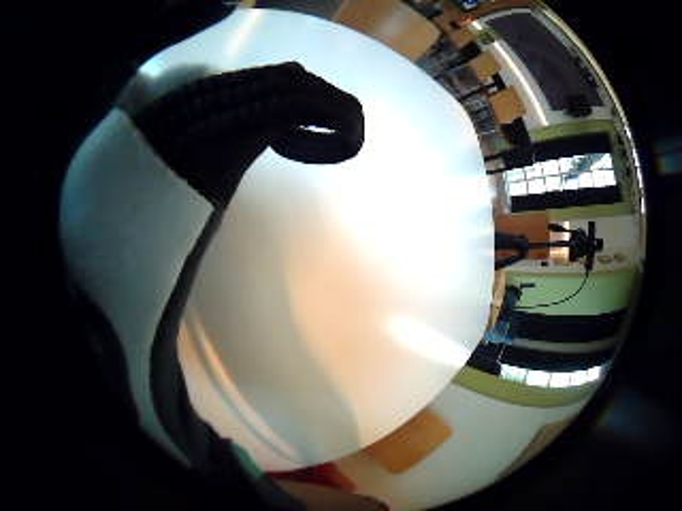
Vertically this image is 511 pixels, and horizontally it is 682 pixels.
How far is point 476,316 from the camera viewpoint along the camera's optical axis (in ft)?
0.98

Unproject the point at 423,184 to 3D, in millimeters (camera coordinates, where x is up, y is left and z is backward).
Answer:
(74, -92, -175)

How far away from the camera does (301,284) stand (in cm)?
12.0

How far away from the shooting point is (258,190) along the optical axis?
100mm

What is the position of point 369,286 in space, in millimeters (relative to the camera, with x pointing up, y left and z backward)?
(-39, -22, -150)

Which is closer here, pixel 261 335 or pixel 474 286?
pixel 261 335

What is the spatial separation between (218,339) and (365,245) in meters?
0.15

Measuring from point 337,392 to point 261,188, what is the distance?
0.22 meters

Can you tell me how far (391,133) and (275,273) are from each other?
0.18 metres

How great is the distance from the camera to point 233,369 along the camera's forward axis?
9.4 cm

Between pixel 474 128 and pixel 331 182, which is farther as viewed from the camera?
pixel 474 128

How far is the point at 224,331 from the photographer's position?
92 mm

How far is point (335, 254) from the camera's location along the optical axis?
132 millimetres

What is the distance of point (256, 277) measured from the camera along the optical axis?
0.340ft

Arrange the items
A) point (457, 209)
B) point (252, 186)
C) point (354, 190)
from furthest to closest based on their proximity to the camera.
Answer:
point (457, 209), point (354, 190), point (252, 186)

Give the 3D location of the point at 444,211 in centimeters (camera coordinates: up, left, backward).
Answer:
(4.7, -13.6, -19.9)

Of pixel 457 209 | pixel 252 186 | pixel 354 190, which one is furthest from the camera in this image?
pixel 457 209

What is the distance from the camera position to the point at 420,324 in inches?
7.71

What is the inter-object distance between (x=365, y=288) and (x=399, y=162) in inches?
5.38

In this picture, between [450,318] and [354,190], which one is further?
[450,318]

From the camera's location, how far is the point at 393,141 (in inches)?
6.03

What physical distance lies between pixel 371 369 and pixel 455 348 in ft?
0.79

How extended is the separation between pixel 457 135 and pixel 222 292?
40.3 cm
